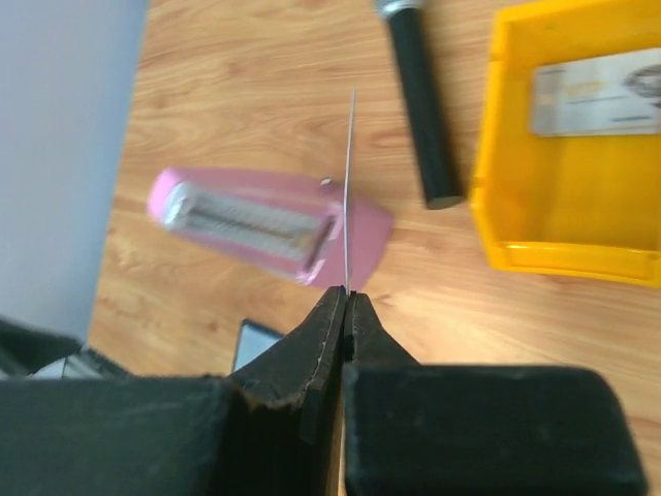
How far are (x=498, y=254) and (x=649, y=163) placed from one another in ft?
0.398

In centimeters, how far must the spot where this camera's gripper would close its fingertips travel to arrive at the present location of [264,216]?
21.2

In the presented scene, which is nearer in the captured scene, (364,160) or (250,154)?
(364,160)

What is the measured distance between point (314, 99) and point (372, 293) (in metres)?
0.237

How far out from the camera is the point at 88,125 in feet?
2.668

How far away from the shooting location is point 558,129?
320 millimetres

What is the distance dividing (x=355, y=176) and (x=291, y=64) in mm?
186

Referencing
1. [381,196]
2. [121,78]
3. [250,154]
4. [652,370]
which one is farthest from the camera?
[121,78]

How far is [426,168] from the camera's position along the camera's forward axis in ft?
1.217

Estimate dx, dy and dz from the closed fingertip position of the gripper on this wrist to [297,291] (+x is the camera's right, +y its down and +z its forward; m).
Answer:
(-0.041, 0.031, 0.348)

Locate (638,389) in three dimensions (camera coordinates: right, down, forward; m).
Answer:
(0.210, 0.096, 0.284)

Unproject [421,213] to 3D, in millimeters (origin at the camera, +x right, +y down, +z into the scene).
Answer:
(85, -32, 406)

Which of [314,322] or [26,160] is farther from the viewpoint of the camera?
[26,160]

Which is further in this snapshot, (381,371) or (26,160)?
(26,160)

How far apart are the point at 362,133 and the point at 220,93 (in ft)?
0.891

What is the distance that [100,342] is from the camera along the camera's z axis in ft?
2.555

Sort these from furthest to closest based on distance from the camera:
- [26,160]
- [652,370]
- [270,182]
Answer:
1. [26,160]
2. [270,182]
3. [652,370]

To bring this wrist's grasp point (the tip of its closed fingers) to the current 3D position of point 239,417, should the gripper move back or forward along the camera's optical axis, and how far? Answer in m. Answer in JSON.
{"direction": "back", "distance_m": 0.109}

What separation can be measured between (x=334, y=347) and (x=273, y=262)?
11.15 inches

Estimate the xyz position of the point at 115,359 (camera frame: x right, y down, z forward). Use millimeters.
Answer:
(-346, 179, 742)

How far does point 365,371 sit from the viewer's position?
1.35 inches

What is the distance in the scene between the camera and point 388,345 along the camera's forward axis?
94 mm

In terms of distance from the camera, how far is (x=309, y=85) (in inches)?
20.51

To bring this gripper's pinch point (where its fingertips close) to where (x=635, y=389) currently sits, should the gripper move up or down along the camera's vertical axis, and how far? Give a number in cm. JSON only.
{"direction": "down", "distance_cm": 7.9}

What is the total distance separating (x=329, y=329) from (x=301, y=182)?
317 mm

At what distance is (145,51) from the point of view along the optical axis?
31.18 inches

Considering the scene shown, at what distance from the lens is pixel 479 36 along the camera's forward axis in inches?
15.21
